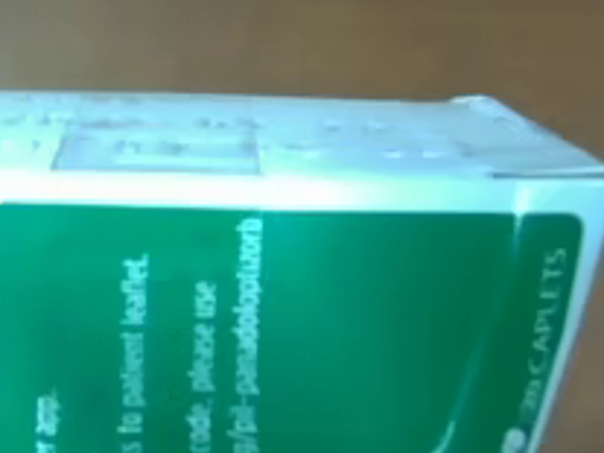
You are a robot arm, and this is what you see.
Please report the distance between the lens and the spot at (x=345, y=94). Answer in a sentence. The spot at (x=345, y=94) sits 10.4 in from the camera.
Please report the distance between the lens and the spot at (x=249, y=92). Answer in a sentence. The spot at (x=249, y=92) sits 10.3 in from the camera.
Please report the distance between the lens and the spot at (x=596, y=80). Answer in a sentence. The spot at (x=596, y=80) sits 10.8 in from the camera.
